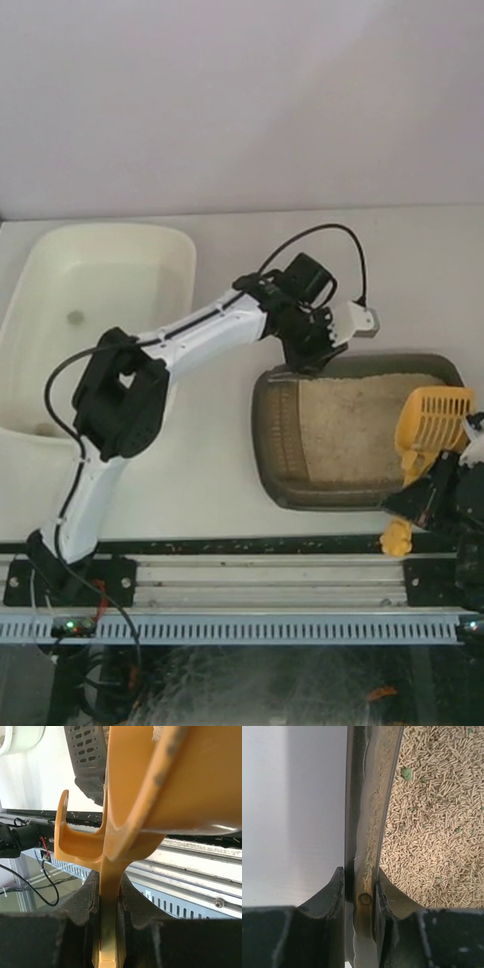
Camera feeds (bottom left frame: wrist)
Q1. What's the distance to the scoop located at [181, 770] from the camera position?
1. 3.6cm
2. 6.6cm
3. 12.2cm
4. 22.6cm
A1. 2

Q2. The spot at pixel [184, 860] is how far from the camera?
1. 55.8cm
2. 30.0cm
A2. 2

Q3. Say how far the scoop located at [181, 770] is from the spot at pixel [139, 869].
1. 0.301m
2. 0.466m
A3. 1

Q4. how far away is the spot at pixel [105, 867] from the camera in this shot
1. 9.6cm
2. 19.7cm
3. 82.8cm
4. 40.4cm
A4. 1

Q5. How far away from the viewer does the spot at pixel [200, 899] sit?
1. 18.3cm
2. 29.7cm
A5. 2

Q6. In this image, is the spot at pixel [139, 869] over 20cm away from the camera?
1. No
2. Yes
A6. 2

